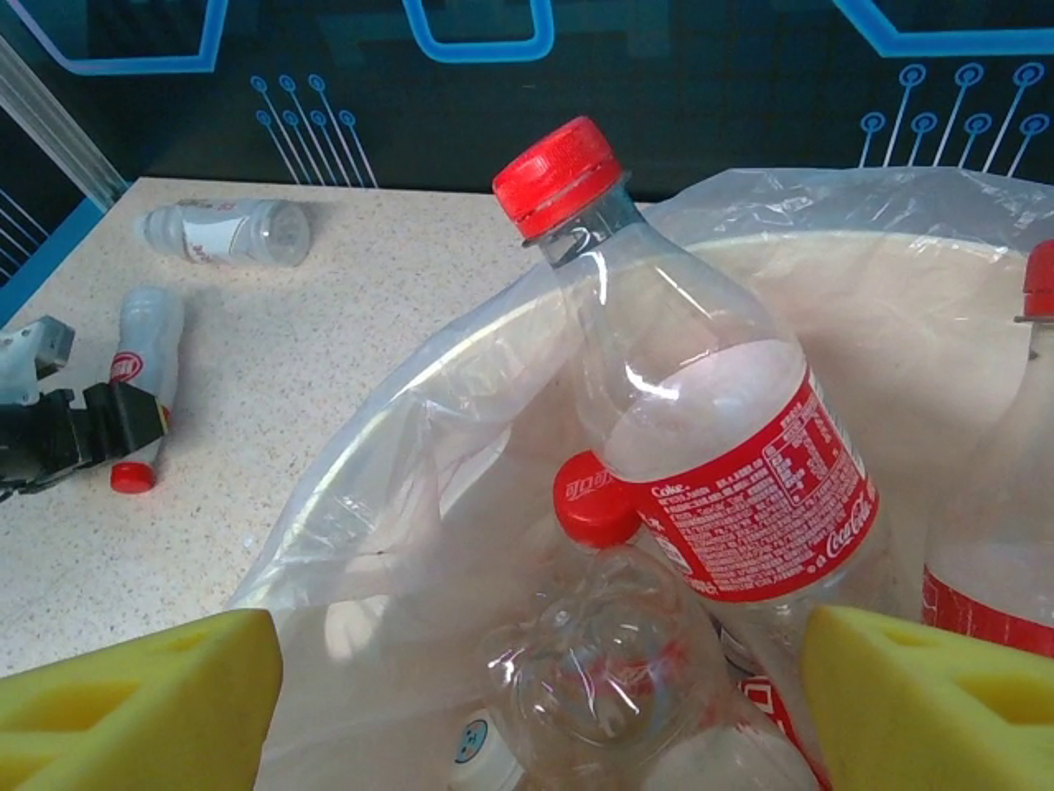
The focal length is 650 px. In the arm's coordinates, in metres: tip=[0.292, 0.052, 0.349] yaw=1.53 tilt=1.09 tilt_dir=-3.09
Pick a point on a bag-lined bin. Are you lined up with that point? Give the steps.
Bag-lined bin: pixel (924, 313)
Going straight down, the gripper lands at: (607, 751)
Gap right in the picture ≈ 0.104 m
Gap up in the picture ≈ 0.102 m
Picture right, in the arm's axes = (cos(yaw), sin(yaw)) = (cos(1.53), sin(1.53)) = (0.041, 0.999)
Picture up, in the arm's axes = (-sin(yaw), cos(yaw)) = (-0.999, 0.041)
Move = gap right · picture right + gap up · picture up = 0.104 · (0.041, 0.999) + 0.102 · (-0.999, 0.041) = (-0.098, 0.108) m
New position = tip + move = (0.292, 0.052) + (-0.098, 0.108) = (0.194, 0.160) m
Length of the move = √((-0.098)² + 0.108²) = 0.146 m
Lined up (within 0.02 m)? 0.146 ≥ 0.02, so no
